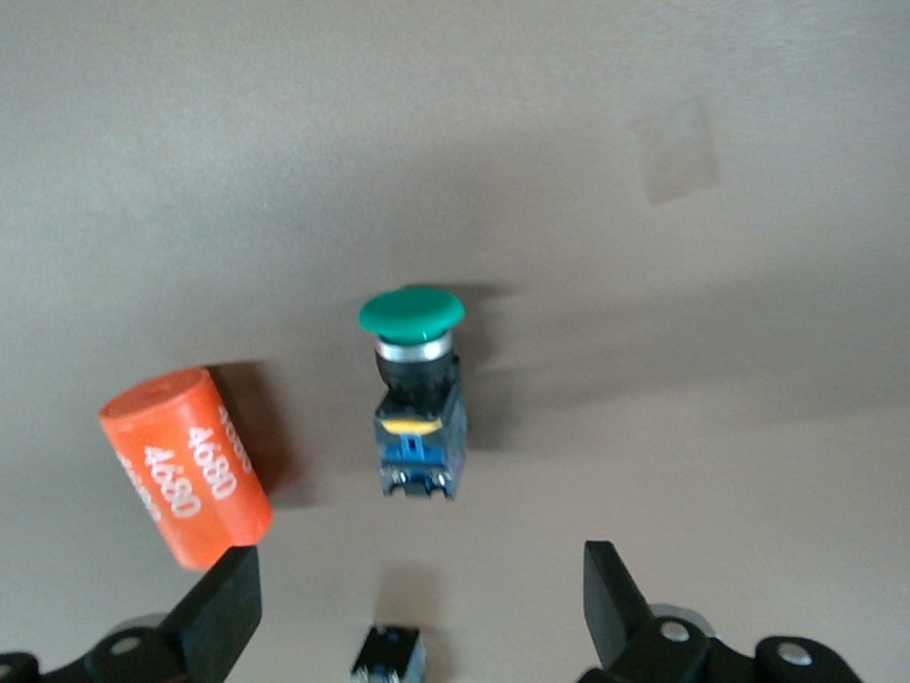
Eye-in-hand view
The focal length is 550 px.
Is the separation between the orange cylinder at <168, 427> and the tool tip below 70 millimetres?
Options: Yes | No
No

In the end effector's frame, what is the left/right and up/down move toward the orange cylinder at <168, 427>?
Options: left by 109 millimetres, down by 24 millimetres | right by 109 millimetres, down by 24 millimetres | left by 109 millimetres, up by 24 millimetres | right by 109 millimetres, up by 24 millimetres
left by 109 millimetres, up by 24 millimetres

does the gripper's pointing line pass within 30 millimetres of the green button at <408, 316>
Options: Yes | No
No

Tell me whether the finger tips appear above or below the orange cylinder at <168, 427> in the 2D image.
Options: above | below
below

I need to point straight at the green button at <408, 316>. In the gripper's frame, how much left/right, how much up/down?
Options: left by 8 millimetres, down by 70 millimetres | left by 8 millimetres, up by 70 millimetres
left by 8 millimetres, up by 70 millimetres

